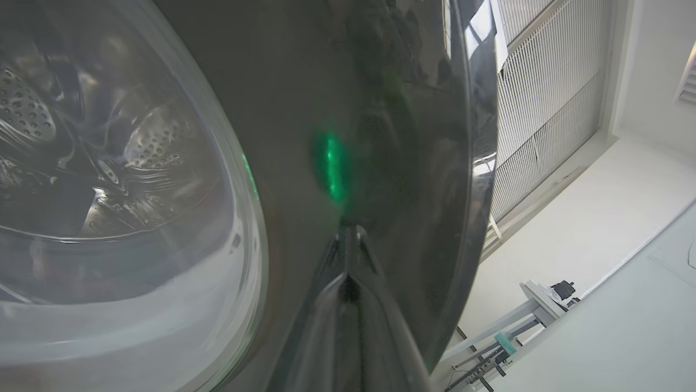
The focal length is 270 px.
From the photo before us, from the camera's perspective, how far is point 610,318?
3.050 feet

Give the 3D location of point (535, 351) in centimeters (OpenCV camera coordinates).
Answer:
(75.7, 65.6, 103.2)

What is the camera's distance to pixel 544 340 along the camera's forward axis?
3.373 feet

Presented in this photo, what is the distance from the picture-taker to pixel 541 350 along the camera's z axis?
1024mm

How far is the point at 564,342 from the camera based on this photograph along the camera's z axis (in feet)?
3.25

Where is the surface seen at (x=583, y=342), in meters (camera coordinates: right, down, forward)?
(0.891, 0.584, 0.955)

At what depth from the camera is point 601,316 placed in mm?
949

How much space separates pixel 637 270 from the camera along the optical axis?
3.037ft

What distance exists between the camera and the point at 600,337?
93.1 centimetres

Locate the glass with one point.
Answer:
[109, 163]

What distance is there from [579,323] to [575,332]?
0.133 ft

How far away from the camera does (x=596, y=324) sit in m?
0.95
